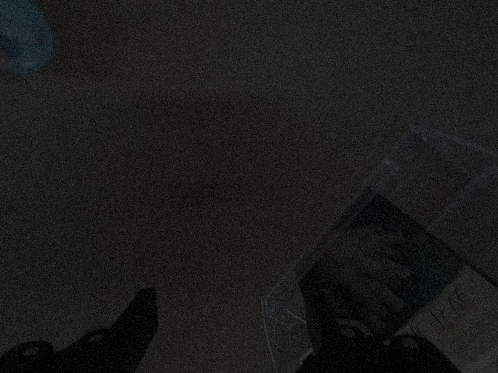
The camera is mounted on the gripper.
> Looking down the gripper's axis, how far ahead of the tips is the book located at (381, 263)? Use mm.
about 157 millimetres
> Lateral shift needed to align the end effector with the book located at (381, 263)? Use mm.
right by 147 millimetres
